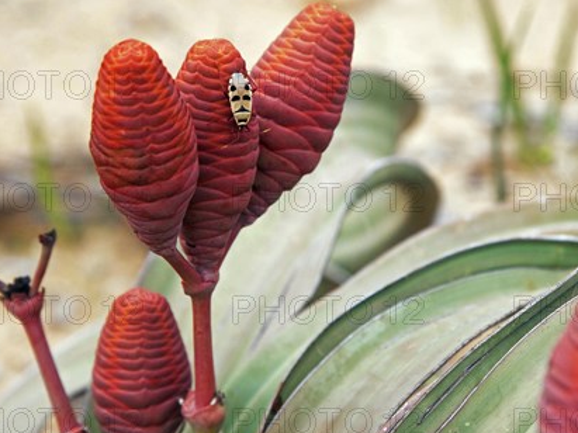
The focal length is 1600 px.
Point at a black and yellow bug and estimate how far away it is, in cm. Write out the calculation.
Pixel: (241, 99)
Opposite edges: (238, 72), (243, 125)
Apparent span = √((243 − 238)² + (125 − 72)²) = 53 px
Actual span ≈ 1.1 cm
Depth = focal length × actual span ÷ apparent span = 1600 × 1.1 ÷ 53 = 33.2 cm
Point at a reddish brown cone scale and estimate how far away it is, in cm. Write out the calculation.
Pixel: (215, 152)
Opposite edges: (215, 40), (215, 267)
Apparent span = 267 − 40 = 227 px
Actual span ≈ 4.8 cm
Depth = focal length × actual span ÷ apparent span = 1600 × 4.8 ÷ 227 = 33.8 cm
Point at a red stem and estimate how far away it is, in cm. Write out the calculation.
Pixel: (203, 350)
Opposite edges: (201, 294), (204, 406)
Apparent span = √((204 − 201)² + (406 − 294)²) = 112 px
Actual span ≈ 2.6 cm
Depth = focal length × actual span ÷ apparent span = 1600 × 2.6 ÷ 112 = 37.1 cm
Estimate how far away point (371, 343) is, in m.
0.42
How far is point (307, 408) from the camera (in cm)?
40.5
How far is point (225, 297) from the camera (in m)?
0.47
